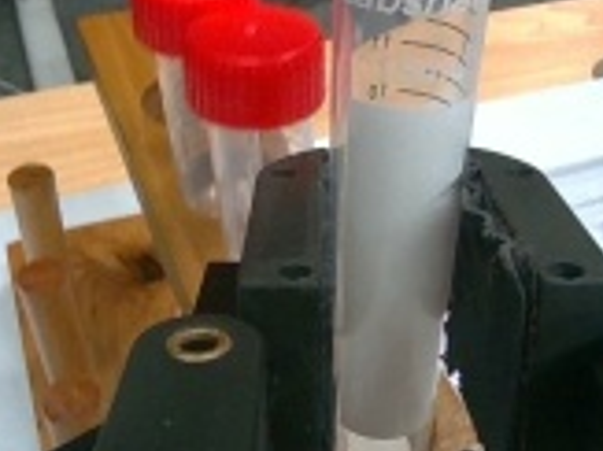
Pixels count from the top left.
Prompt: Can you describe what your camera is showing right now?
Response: A clear graduated tube holding a cloudy, whitish-grey substance stands upright between dark gripper parts. Behind it are clear tubes with red screw caps. Pieces of wood, including one with an upright peg, sit on the left.

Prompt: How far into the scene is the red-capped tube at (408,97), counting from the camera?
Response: approx. 74 mm

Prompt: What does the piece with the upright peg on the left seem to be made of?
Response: It seems to be made of wood.

